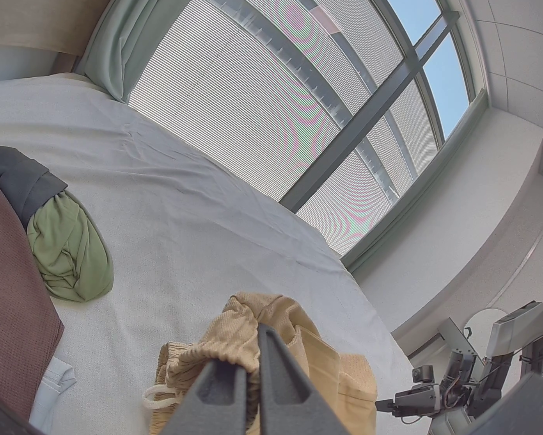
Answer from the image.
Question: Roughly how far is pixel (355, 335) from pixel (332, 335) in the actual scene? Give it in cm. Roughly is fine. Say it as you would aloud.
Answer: Seventeen centimetres.

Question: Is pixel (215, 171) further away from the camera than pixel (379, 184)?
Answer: Nope.

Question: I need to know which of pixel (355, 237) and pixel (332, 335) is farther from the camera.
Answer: Pixel (355, 237).

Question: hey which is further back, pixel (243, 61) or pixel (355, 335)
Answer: Pixel (243, 61).

